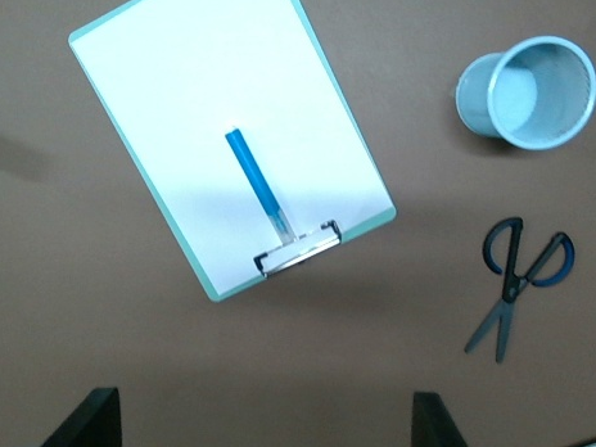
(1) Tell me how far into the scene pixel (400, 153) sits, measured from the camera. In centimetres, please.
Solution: Somewhere near 50.9 centimetres.
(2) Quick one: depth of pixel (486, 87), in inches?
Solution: Approximately 16.1 inches.
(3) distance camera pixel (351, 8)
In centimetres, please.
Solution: I'd estimate 48.2 centimetres.
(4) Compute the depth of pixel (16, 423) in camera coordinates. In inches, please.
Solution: It's roughly 22.9 inches from the lens.
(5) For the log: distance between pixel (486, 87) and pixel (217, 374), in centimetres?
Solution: About 40.6 centimetres apart.
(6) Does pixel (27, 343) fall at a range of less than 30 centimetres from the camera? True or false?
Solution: false
